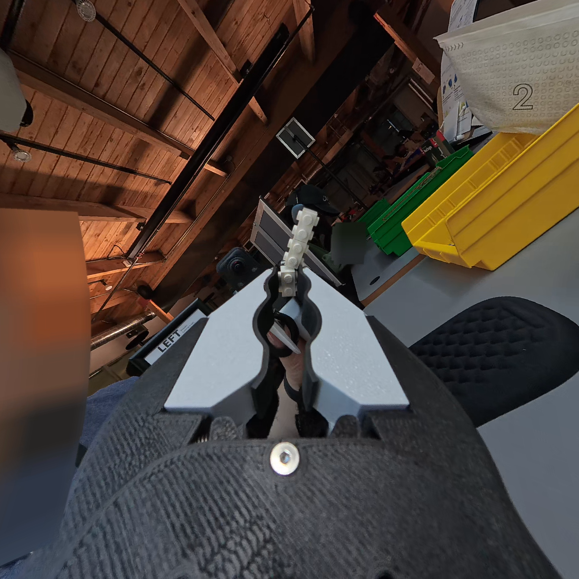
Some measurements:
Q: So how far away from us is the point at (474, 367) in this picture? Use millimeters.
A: roughly 224 millimeters
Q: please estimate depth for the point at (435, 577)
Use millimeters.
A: roughly 37 millimeters
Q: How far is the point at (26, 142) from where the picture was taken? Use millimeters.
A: roughly 2184 millimeters
